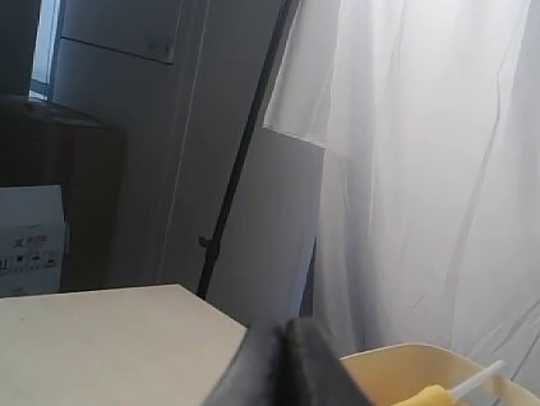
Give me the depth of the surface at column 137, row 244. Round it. 2.2 metres
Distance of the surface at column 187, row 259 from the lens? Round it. 2.0 metres
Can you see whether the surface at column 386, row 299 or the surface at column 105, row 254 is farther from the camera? the surface at column 105, row 254
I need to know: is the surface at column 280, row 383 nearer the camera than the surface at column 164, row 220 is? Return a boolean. true
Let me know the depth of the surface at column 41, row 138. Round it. 2.0 metres
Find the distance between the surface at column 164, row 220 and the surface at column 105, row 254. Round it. 0.3 metres
